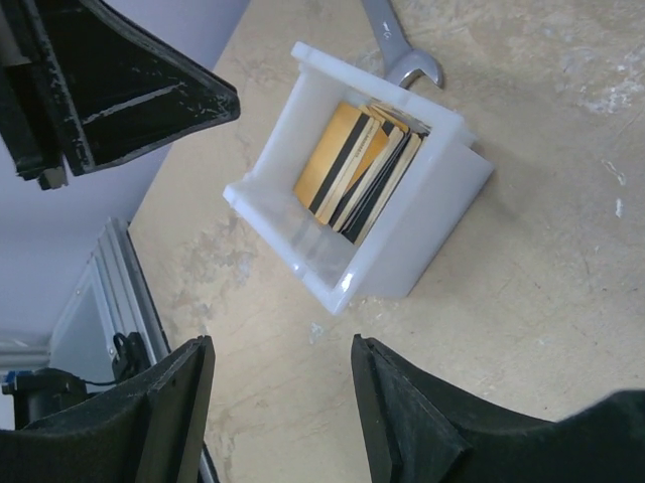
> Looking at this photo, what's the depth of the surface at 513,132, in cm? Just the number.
27.1
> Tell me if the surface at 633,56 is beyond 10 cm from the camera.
Yes.
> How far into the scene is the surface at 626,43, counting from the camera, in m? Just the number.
0.240
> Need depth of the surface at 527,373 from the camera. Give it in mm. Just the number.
245
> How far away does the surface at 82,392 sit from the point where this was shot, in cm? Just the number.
41.4
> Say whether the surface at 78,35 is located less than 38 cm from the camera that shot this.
Yes.
